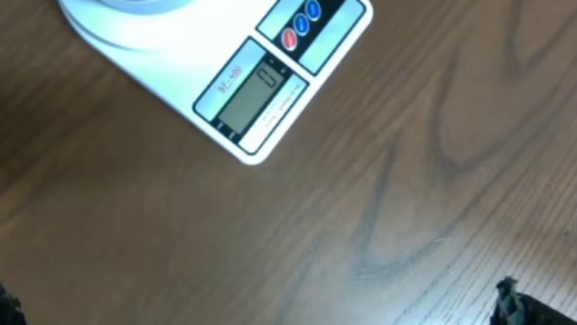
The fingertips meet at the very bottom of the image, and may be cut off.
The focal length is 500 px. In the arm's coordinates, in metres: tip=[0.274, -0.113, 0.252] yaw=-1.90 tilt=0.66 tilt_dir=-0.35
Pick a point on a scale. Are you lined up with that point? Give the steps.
Scale: pixel (236, 56)
Where the gripper would land if it went straight down: (251, 267)
Offset right in the picture ~ -0.013 m
Offset up in the picture ~ 0.147 m
Picture right, in the arm's axes = (cos(yaw), sin(yaw)) = (cos(-1.90), sin(-1.90)) = (-0.323, -0.946)
Picture up, in the arm's axes = (-sin(yaw), cos(yaw)) = (0.946, -0.323)
Move = offset right * picture right + offset up * picture up = -0.013 * (-0.323, -0.946) + 0.147 * (0.946, -0.323) = (0.143, -0.035) m
Goal = tip + move = (0.274, -0.113) + (0.143, -0.035) = (0.417, -0.148) m
Distance to move = sqrt(0.143**2 + (-0.035)**2) = 0.147 m
Lined up (within 0.02 m)? 0.147 >= 0.02, so no
